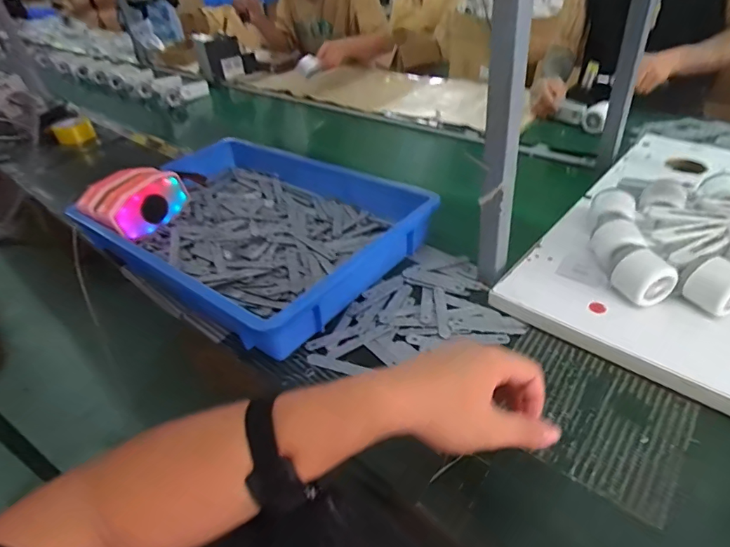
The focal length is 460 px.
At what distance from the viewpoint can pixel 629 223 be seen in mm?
605

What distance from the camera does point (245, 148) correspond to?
3.415ft

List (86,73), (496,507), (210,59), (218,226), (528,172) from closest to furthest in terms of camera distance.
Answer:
(496,507), (218,226), (528,172), (210,59), (86,73)

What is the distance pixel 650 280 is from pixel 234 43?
158.2 cm

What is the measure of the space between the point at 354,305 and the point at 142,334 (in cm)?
151.4

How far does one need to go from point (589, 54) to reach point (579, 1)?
0.141 meters

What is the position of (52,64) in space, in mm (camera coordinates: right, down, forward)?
(-1567, -1046, 2297)

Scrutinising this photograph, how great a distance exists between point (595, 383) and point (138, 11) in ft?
8.124

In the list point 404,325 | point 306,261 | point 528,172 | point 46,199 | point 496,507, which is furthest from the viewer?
point 528,172

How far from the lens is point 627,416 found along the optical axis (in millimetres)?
483

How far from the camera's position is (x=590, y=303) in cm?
56.9

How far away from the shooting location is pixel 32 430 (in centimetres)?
158.7

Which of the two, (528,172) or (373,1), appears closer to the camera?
(528,172)

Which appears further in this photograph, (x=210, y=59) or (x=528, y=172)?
(x=210, y=59)

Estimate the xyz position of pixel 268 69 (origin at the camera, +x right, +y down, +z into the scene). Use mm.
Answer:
(-365, -771, 1733)

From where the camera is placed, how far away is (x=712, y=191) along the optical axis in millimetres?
649

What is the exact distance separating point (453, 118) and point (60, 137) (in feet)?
3.828

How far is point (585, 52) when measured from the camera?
1.292 meters

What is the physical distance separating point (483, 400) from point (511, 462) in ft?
0.493

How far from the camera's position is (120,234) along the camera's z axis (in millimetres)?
763

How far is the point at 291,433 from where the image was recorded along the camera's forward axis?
12.96 inches

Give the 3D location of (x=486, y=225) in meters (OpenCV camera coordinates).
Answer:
(0.159, -0.063, 0.598)

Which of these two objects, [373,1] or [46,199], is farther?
[373,1]
